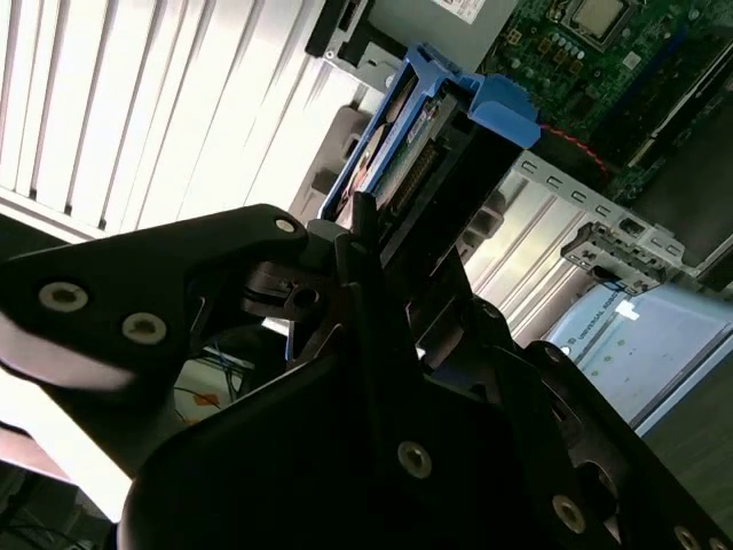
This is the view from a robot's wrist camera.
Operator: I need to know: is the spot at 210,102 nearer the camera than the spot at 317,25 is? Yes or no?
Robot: No
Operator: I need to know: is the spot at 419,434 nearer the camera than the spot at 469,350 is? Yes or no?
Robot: Yes
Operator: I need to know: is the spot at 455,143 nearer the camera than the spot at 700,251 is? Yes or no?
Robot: Yes
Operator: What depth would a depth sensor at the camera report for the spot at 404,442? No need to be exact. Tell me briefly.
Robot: I'd estimate 7 cm.
